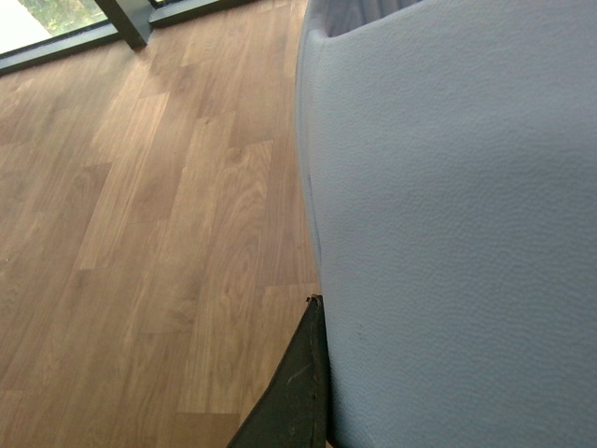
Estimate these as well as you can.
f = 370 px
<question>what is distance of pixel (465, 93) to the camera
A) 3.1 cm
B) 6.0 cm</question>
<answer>B) 6.0 cm</answer>
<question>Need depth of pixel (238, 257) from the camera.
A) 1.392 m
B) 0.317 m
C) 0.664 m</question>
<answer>C) 0.664 m</answer>
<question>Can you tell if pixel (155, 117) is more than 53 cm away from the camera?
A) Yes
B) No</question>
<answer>A) Yes</answer>
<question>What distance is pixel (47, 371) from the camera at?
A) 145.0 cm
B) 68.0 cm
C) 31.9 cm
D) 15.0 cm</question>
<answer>B) 68.0 cm</answer>
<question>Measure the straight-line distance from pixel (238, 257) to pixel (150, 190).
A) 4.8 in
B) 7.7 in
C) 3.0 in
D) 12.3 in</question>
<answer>D) 12.3 in</answer>
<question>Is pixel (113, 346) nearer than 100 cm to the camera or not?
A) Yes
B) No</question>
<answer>A) Yes</answer>
